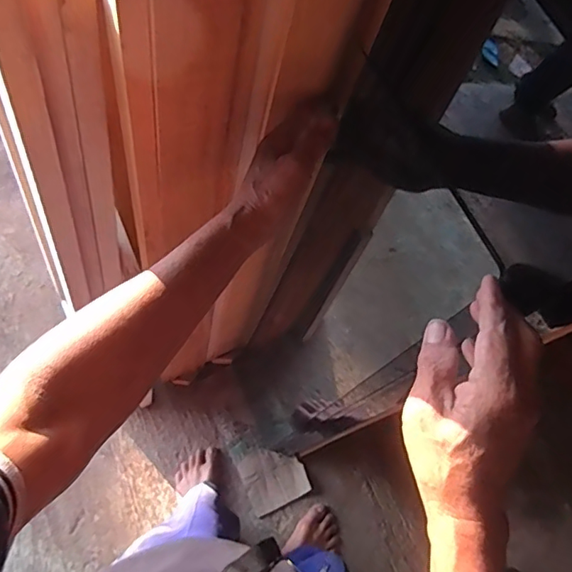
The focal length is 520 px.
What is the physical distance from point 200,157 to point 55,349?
24.5cm

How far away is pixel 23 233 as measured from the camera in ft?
4.821

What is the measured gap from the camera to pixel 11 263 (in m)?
1.460

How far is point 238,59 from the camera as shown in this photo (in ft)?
1.362

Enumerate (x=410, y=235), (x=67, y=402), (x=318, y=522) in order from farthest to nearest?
1. (x=410, y=235)
2. (x=318, y=522)
3. (x=67, y=402)

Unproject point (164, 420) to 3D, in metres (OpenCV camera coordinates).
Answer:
(-0.311, 0.344, 1.328)

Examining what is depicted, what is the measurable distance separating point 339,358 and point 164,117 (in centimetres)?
115.4

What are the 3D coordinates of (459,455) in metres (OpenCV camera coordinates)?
(0.106, 0.104, 0.317)

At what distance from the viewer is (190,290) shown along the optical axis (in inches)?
16.40

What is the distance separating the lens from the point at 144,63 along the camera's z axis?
38.4 cm

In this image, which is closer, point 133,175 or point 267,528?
point 133,175

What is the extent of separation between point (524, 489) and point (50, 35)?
1372 millimetres

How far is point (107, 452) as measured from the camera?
4.300 feet

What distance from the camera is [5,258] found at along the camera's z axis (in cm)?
146.2

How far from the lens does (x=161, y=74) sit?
1.300ft

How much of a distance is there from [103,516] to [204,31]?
1.227 metres

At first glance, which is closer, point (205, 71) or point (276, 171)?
point (205, 71)

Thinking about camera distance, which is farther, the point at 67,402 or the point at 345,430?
the point at 345,430

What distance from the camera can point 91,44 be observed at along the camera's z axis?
0.446m

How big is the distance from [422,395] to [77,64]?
0.396 metres

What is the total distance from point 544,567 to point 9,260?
5.295ft

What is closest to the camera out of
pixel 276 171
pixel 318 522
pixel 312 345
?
pixel 276 171

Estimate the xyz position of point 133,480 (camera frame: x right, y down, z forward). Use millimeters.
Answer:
(-380, 486, 1296)
